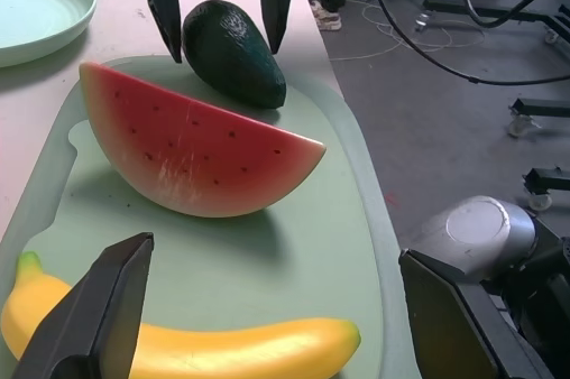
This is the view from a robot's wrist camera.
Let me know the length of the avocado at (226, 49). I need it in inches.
3.4 inches
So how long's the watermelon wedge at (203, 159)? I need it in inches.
4.6 inches
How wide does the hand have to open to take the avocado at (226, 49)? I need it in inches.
2.0 inches
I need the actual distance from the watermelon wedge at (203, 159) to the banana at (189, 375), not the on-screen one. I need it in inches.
4.5 inches
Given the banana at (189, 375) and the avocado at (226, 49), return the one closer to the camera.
the banana
